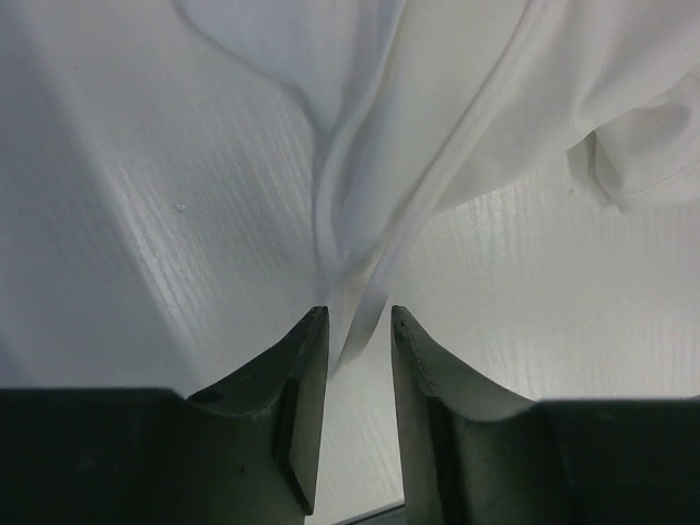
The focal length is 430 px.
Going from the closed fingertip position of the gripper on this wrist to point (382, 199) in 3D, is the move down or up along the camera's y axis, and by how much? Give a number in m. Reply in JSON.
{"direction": "up", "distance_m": 0.042}

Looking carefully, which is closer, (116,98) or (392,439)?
(116,98)

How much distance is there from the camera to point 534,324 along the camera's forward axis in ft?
0.596

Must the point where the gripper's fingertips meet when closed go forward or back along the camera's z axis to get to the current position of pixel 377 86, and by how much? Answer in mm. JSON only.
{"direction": "back", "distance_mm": 22}

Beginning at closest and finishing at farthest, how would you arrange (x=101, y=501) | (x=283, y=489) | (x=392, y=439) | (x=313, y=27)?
1. (x=101, y=501)
2. (x=283, y=489)
3. (x=313, y=27)
4. (x=392, y=439)

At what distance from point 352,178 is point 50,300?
11.5 cm

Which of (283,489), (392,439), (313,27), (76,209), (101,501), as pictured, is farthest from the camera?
(392,439)

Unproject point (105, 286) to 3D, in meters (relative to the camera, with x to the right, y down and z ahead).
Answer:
(-0.089, 0.008, 0.150)

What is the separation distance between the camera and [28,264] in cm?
14.4

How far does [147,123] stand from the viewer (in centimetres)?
13.4

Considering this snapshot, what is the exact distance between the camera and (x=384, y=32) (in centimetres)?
11.6

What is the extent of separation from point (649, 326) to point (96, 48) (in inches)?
9.37

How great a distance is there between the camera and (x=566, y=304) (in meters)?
0.180

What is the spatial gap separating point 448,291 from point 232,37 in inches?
4.57

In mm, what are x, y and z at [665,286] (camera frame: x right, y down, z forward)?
(135, 10, 184)

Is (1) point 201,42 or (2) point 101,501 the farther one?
(1) point 201,42

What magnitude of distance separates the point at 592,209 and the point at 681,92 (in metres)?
0.048

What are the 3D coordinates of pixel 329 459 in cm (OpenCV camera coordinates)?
(-1.2, 8.9, 19.3)

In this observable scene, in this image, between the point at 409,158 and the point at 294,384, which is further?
the point at 409,158

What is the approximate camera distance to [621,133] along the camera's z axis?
140 millimetres

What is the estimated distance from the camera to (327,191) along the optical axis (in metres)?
0.148

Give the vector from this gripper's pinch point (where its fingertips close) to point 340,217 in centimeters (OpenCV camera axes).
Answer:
(-0.6, -3.5, 0.3)

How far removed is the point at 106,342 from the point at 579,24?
0.190 meters

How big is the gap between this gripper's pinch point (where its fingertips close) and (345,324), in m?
0.020

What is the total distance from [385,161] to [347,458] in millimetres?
134

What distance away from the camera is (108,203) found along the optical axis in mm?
141

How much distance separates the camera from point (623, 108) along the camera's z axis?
0.432ft
